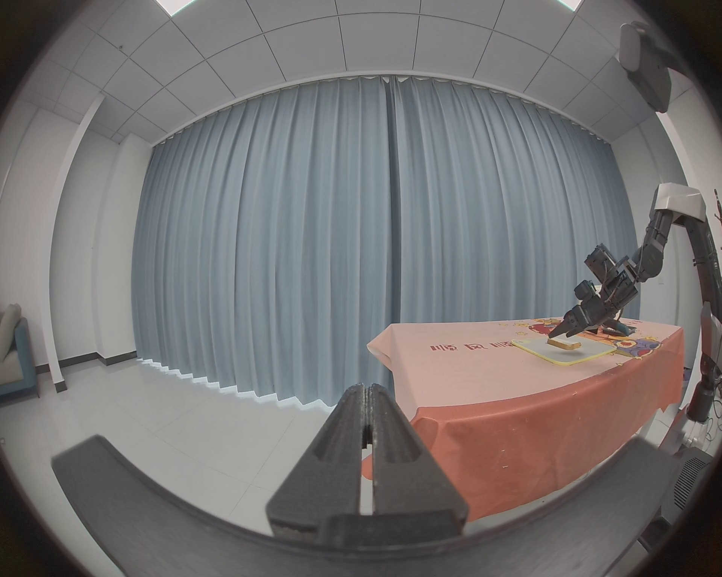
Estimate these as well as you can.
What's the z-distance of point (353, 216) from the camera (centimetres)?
126.1cm
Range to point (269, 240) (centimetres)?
135.3cm
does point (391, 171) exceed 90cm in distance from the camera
yes
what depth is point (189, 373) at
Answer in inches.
56.7in
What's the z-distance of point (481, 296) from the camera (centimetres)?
121.5cm
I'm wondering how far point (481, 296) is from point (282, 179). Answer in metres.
1.665m
